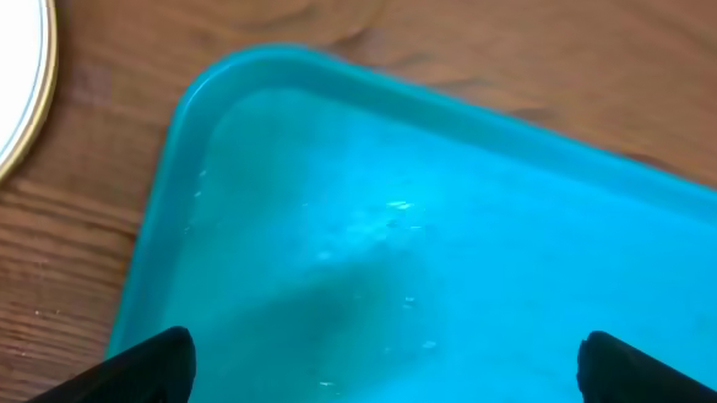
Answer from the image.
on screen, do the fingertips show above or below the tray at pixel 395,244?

below

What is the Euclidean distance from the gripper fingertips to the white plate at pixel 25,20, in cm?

19 centimetres

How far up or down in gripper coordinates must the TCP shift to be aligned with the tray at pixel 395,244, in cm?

down 3 centimetres

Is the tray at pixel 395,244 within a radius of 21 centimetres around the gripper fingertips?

yes

